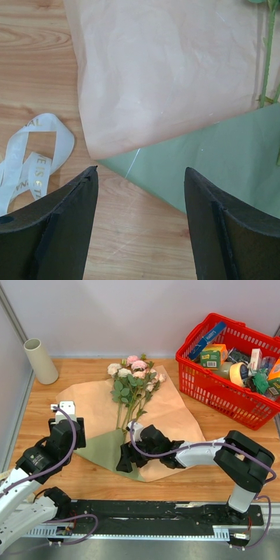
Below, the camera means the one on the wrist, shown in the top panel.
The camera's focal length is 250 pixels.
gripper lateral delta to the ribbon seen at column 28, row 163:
14.2 cm left
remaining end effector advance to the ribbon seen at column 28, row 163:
9.7 cm
